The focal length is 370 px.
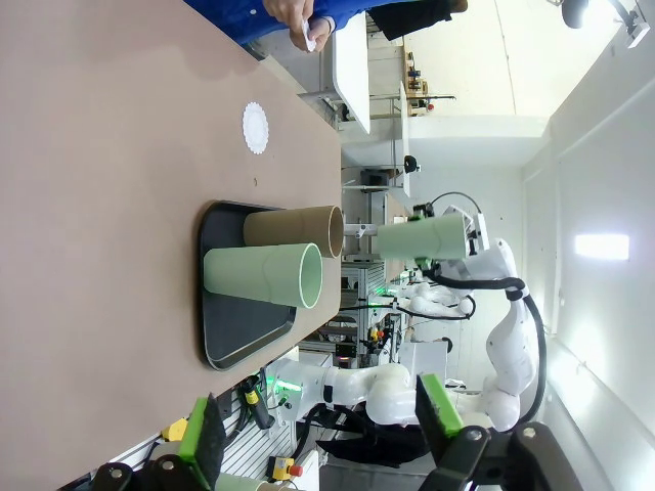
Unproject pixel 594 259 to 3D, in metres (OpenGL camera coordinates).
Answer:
(2.418, -0.078, -2.749)

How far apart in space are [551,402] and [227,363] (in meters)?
4.06

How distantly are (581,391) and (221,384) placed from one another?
3.49 m

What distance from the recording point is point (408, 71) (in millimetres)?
3771

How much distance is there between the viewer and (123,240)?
36.3cm

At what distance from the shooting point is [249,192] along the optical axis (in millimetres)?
613

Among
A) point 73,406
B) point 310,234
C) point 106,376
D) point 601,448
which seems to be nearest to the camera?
point 73,406

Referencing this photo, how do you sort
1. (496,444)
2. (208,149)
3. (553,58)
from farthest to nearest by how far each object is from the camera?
(553,58)
(208,149)
(496,444)

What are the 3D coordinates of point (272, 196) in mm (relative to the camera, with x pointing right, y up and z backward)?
(-103, 103, -699)

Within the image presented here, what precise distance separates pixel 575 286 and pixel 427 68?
2.91m

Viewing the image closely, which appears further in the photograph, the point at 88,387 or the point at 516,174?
the point at 516,174

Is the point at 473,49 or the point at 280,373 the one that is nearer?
the point at 280,373

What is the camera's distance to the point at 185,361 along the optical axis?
48.0cm

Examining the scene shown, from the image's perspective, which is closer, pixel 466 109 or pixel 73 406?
pixel 73 406

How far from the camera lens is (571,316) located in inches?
123.97

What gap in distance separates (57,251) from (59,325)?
0.07 meters

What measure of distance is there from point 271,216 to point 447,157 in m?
4.27

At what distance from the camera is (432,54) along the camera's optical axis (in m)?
3.81

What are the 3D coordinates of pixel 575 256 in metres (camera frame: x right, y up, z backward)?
(2.480, -0.056, -3.123)

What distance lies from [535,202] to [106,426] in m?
4.78

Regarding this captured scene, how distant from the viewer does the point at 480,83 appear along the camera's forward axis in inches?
144.61

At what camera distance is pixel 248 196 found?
61.4 centimetres

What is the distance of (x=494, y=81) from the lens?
360.5cm
